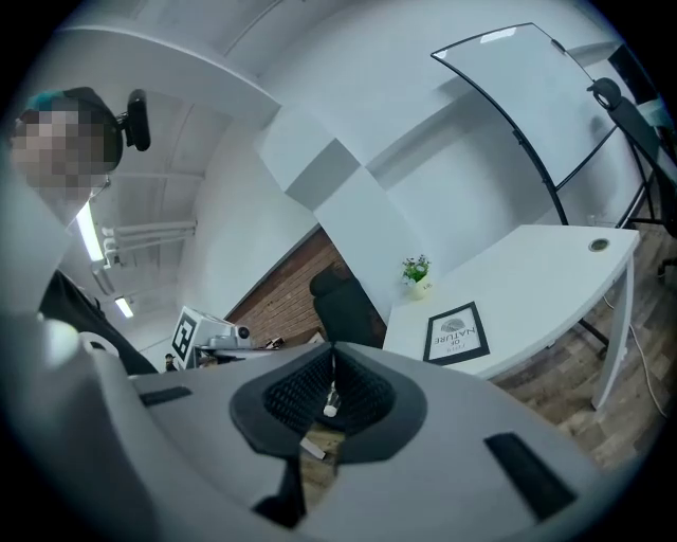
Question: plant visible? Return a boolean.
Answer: true

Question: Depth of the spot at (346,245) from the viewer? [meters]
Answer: roughly 0.925 meters

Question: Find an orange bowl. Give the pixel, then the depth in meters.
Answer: I can't answer that: there isn't an orange bowl in the photo.

